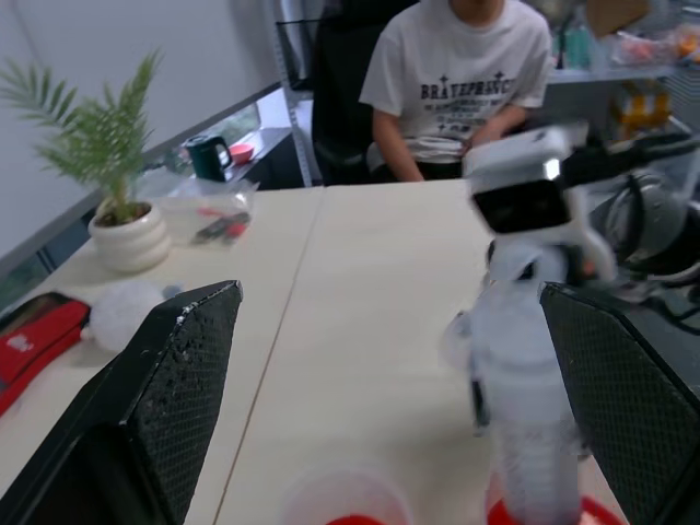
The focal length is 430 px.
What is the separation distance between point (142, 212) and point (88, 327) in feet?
0.684

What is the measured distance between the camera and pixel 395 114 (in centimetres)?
117.6

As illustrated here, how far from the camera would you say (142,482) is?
6.1cm

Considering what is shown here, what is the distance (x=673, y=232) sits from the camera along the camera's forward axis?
0.295 meters

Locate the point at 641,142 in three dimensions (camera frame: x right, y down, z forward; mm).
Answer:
(128, -53, 187)

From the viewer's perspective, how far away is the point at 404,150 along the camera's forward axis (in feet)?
3.853

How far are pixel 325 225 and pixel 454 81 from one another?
69.8 cm

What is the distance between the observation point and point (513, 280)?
217 mm

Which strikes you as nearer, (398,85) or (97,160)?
(97,160)

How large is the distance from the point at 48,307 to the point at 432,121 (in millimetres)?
1015

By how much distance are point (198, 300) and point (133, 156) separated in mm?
575

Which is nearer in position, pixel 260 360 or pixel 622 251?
pixel 622 251

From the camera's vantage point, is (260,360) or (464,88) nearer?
(260,360)

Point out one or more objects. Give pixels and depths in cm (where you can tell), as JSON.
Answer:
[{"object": "person", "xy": [459, 89], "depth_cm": 114.3}, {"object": "smaller clear cup", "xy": [345, 501]}]

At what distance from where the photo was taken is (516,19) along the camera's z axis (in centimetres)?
107.8

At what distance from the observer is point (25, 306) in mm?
529

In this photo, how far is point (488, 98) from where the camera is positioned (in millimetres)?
1169

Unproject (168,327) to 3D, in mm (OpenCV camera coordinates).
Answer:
(-30, 10, 71)
